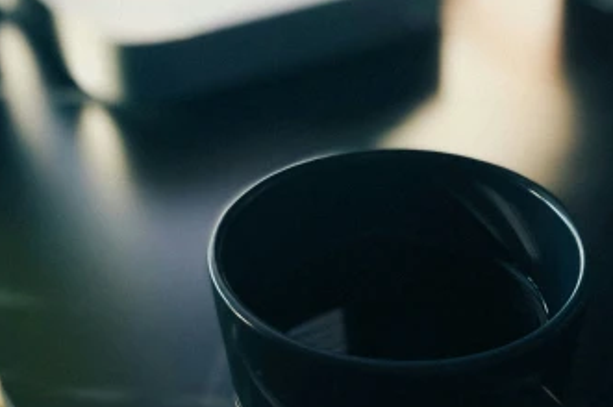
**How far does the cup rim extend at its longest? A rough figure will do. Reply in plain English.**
The longest measurement of the cup rim is around 4 inches.

